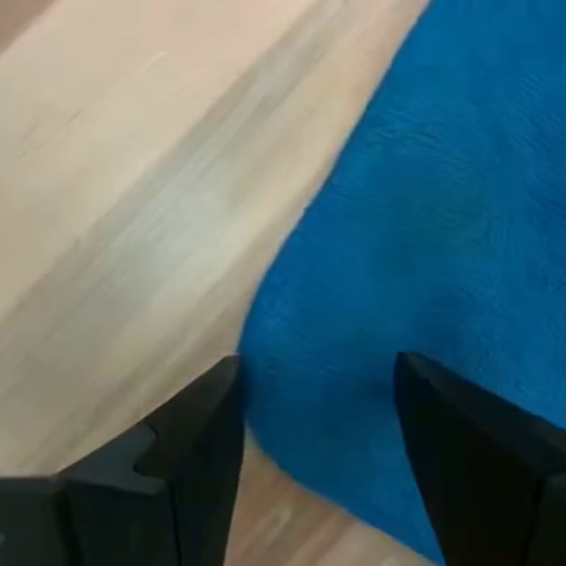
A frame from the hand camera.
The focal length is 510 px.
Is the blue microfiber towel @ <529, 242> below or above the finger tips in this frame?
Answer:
above
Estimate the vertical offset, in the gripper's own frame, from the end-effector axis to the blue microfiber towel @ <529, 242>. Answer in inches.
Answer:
up 0.9
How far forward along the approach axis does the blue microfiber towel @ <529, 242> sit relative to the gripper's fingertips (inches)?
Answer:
0.9
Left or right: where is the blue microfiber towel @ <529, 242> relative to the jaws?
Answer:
right
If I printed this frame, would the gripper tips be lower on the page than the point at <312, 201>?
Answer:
yes
